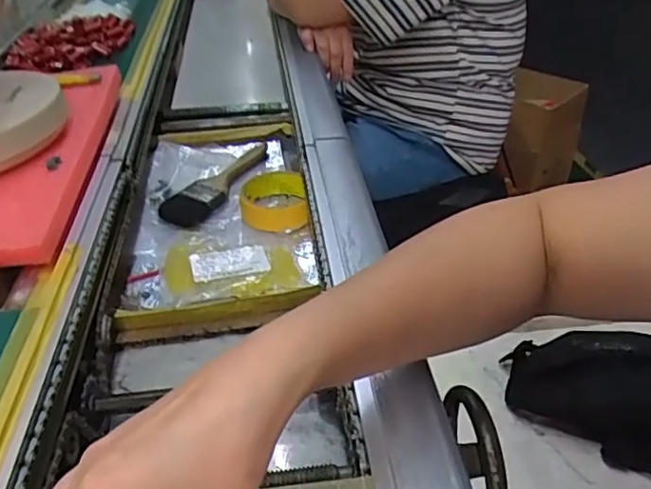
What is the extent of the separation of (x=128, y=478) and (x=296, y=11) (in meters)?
0.834

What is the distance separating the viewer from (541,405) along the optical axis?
24.16 inches

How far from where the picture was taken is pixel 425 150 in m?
0.947

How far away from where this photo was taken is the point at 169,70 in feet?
3.198

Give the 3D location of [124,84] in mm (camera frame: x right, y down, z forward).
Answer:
(-245, -196, 726)

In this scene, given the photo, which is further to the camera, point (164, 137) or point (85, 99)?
point (164, 137)

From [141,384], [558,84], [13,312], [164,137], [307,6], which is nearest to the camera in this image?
[13,312]

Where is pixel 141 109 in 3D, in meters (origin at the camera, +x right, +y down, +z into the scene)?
(-0.225, -0.164, 0.722)

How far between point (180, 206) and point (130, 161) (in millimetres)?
77

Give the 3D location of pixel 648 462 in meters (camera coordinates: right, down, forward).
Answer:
(0.311, 0.210, 0.571)

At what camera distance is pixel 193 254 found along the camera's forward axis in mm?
605

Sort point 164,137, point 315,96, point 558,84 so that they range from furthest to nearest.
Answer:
point 558,84 → point 164,137 → point 315,96

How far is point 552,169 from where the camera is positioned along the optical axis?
1580mm

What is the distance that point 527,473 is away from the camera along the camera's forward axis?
576mm

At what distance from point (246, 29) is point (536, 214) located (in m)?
1.158

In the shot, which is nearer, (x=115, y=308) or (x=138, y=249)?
(x=115, y=308)

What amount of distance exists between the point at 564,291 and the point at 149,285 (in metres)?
0.389

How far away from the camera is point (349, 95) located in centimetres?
98.7

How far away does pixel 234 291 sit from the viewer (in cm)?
56.2

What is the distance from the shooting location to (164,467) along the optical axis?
0.226 metres

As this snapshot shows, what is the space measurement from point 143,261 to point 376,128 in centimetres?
49.7

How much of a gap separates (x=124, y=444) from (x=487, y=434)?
227 millimetres
